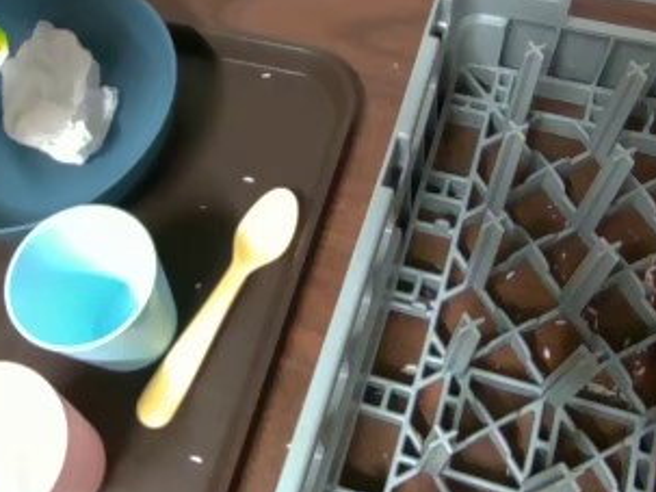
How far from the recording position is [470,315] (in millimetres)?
404

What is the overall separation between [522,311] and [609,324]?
0.048 meters

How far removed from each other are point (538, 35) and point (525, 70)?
0.062m

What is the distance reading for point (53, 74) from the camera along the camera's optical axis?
46.3cm

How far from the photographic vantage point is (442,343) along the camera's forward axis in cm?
39.5

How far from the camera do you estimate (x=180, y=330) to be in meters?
0.414

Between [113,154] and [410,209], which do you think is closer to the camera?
[410,209]

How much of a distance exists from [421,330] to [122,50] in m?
0.282

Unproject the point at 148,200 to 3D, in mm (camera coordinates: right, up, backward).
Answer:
(-117, 29, -454)

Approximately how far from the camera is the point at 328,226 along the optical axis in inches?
17.17

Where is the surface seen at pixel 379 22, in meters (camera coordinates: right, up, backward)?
(0.037, 0.160, -0.505)

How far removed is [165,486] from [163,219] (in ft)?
0.534

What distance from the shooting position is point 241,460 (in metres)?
0.381

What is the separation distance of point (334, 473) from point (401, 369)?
2.74 inches

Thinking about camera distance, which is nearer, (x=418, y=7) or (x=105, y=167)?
(x=105, y=167)

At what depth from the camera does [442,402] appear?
14.82 inches

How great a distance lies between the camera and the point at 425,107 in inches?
15.43

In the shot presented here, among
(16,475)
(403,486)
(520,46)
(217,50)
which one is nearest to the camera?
(16,475)

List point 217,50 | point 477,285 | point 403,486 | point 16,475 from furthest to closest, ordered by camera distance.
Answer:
point 217,50
point 477,285
point 403,486
point 16,475

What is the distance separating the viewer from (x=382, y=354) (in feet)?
1.304

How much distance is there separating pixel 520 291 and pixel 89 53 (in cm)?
32.1

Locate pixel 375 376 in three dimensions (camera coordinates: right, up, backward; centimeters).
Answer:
(2.6, -7.1, -38.9)

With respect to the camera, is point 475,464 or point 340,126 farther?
point 340,126
